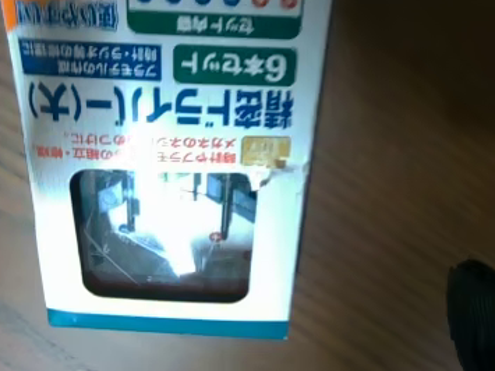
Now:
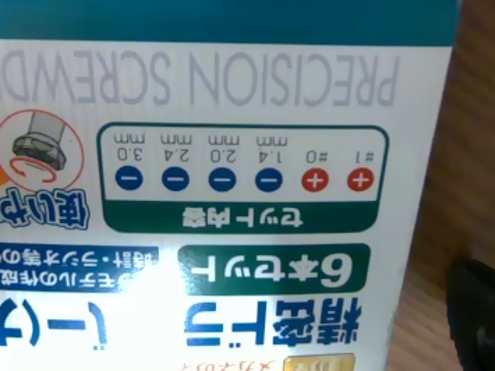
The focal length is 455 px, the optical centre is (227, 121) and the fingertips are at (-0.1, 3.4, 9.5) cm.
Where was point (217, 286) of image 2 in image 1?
[198, 77]
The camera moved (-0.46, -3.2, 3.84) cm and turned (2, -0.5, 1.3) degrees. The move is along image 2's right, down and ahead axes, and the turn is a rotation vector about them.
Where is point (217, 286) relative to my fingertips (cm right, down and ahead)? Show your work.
Same point in image 1: (198, 77)
Lens distortion: small
With the camera's turn undone = (198, 77) rotated by (-2, 0.5, -1.3) degrees = (201, 94)
Shift in y = 94 - 286 = -192 px
Pixels from centre = 94 - 121 = -27 px
Depth = (focal length * move down - pixels from centre * move ahead) / shift = (455 * (-3.2) - (-27) * 3.84) / (-192) = (-1456 - (-103.68)) / (-192) = -1352.32 / (-192) = 7.0 cm
Right of the camera = (x - centre x) * depth / focal length = (217 - 227) * 7.0 / 455 = -0.2 cm
Down from the camera = (y - centre y) * depth / focal length = (286 - 121) * 7.0 / 455 = 2.5 cm
Offset = (right, down, depth) - fingertips = (-0.2, 2.5, 7.0) - (-0.1, 3.4, 9.5) = (-0.1, -0.9, -2.5) cm
If I closed now, would that point be between the fingertips? maybe
